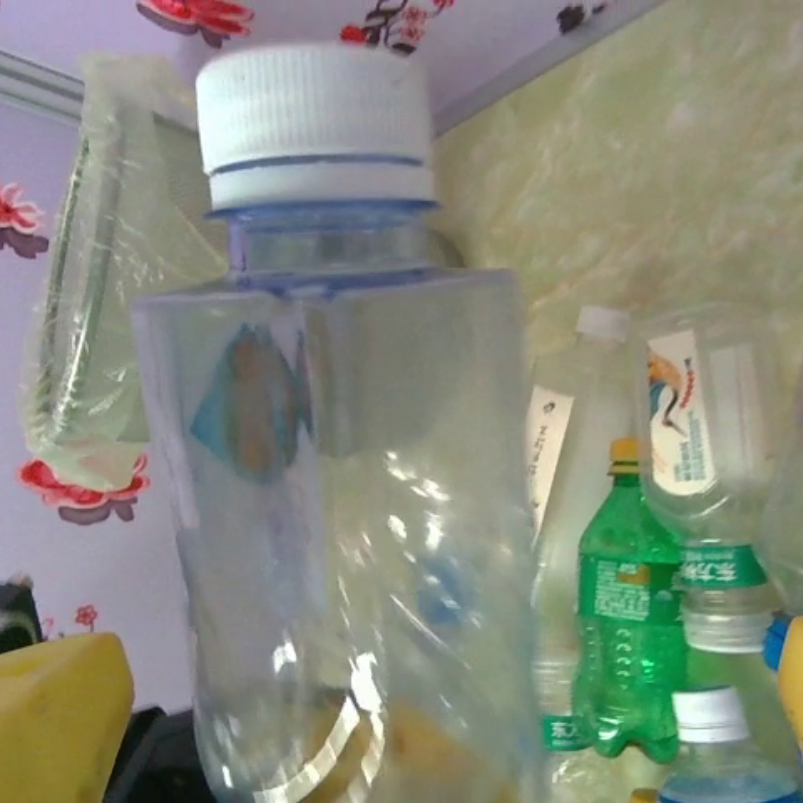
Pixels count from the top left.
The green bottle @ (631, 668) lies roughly 264 millimetres from the fingertips.
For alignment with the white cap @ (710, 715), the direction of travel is right.
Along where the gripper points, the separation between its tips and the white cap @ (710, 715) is 138 millimetres.
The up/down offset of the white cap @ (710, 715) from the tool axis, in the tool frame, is 180 millimetres down.
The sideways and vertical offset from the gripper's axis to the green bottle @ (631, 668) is 92 millimetres right and 182 millimetres down.
